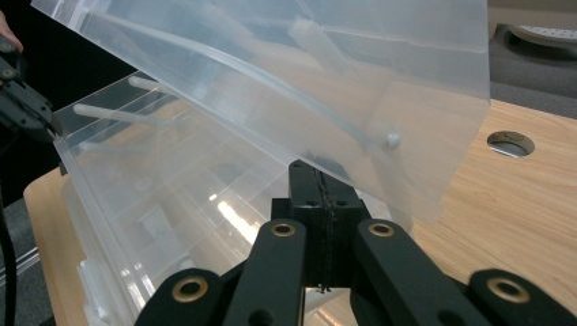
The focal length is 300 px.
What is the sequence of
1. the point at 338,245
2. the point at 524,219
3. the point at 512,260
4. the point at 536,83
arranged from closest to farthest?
1. the point at 338,245
2. the point at 512,260
3. the point at 524,219
4. the point at 536,83

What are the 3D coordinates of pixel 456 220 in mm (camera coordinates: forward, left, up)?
(309, -177, -61)

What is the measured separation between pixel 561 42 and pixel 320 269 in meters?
1.947

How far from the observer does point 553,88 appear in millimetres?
1263

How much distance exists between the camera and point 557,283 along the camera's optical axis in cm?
25.0

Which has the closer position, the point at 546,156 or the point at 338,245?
the point at 338,245

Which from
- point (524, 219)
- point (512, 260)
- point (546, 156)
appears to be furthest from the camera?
point (546, 156)

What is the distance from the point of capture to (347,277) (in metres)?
0.084

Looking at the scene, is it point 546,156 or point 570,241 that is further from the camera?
point 546,156

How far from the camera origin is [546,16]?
1.069 metres

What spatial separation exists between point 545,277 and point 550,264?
16 mm

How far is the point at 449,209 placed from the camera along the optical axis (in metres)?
0.321

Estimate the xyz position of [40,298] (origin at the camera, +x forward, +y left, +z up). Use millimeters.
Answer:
(1069, 901, -494)

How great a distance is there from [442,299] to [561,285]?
0.969 ft

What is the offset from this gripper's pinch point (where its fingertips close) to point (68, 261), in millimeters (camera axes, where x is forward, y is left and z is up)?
(256, 284, -118)

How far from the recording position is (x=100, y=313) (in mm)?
206

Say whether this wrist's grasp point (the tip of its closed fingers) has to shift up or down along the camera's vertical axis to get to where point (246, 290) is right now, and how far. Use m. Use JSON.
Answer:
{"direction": "down", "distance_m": 0.017}

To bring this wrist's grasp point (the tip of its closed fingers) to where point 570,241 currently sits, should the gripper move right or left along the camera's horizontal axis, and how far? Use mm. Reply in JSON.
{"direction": "right", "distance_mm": 253}

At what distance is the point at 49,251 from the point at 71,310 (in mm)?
113

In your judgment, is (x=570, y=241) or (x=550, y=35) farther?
(x=550, y=35)

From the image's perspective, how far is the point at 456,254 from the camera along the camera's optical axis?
0.283 metres

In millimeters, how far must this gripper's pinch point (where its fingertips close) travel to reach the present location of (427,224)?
250

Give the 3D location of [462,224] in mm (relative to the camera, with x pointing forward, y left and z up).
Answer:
(304, -180, -64)

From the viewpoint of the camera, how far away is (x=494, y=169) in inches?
13.60

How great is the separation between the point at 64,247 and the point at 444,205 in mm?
476

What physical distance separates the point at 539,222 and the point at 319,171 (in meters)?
0.298

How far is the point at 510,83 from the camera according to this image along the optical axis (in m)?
1.347
